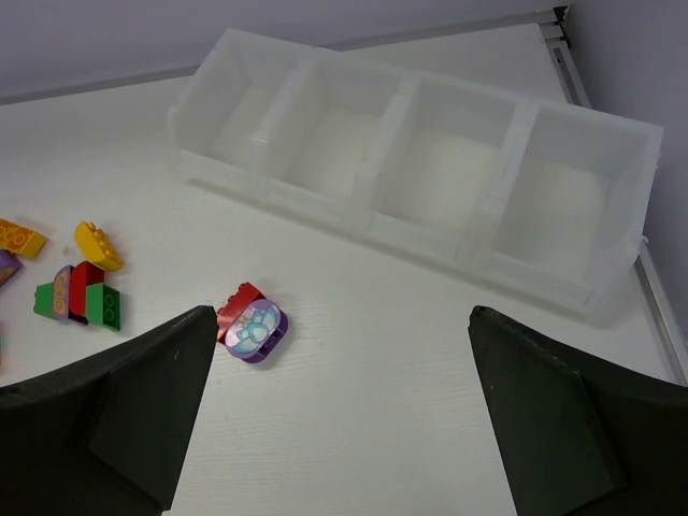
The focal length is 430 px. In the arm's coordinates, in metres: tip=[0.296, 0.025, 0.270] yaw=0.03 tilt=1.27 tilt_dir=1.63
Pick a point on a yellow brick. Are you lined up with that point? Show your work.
Yellow brick: pixel (98, 245)
Where the gripper would land, going straight down: (378, 393)
Offset right in the image ≈ -0.300 m
Offset up in the image ≈ 0.156 m
Image right, in the arm's axes = (cos(yaw), sin(yaw)) = (cos(0.03), sin(0.03)) = (1.000, 0.030)
Image up, in the arm's axes = (-sin(yaw), cos(yaw)) = (-0.030, 1.000)
Move = offset right × image right + offset up × image up = -0.300 × (1.000, 0.030) + 0.156 × (-0.030, 1.000) = (-0.305, 0.147) m
New position = tip + move = (0.296, 0.025) + (-0.305, 0.147) = (-0.009, 0.172) m
Distance to move = √((-0.305)² + 0.147²) = 0.339 m
Lined up (within 0.02 m)? 0.339 ≥ 0.02, so no
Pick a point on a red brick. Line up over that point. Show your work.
Red brick: pixel (239, 302)
Where the gripper would land, going straight down: (378, 393)
Offset right in the image ≈ -0.133 m
Offset up in the image ≈ 0.084 m
Image right, in the arm's axes = (cos(yaw), sin(yaw)) = (cos(0.03), sin(0.03)) = (1.000, 0.030)
Image up, in the arm's axes = (-sin(yaw), cos(yaw)) = (-0.030, 1.000)
Move = offset right × image right + offset up × image up = -0.133 × (1.000, 0.030) + 0.084 × (-0.030, 1.000) = (-0.136, 0.080) m
New position = tip + move = (0.296, 0.025) + (-0.136, 0.080) = (0.160, 0.105) m
Distance to move = √((-0.136)² + 0.080²) = 0.158 m
Lined up to begin with (within 0.02 m)? 0.158 ≥ 0.02, so no
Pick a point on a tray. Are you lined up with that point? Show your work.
Tray: pixel (425, 235)
Where the gripper would land, going straight down: (378, 393)
Offset right in the image ≈ 0.052 m
Offset up in the image ≈ 0.140 m
Image right, in the arm's axes = (cos(yaw), sin(yaw)) = (cos(0.03), sin(0.03)) = (1.000, 0.030)
Image up, in the arm's axes = (-sin(yaw), cos(yaw)) = (-0.030, 1.000)
Move = offset right × image right + offset up × image up = 0.052 × (1.000, 0.030) + 0.140 × (-0.030, 1.000) = (0.048, 0.142) m
New position = tip + move = (0.296, 0.025) + (0.048, 0.142) = (0.344, 0.167) m
Distance to move = √(0.048² + 0.142²) = 0.150 m
Lined up (within 0.02 m)? 0.150 ≥ 0.02, so no
